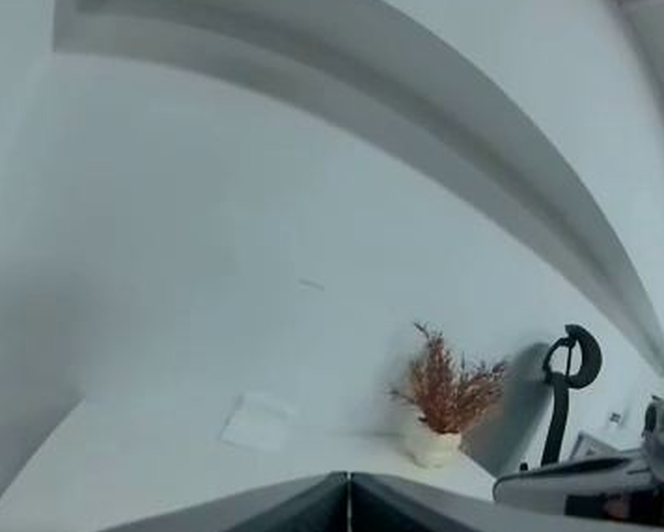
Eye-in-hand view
Which is the more faraway one, pixel (571, 368) or pixel (217, 262)?
Answer:
pixel (571, 368)
Report the depth value at pixel (444, 475). Round it.
Answer:
42 cm
From where this photo was taken, how far away is pixel (235, 381)? Round it.
Answer:
44 cm
Can you measure pixel (217, 262) to pixel (444, 475)? Round it.
Answer:
57 cm
I want to know how far pixel (187, 503) is from the camera. Round it.
Answer:
23 cm
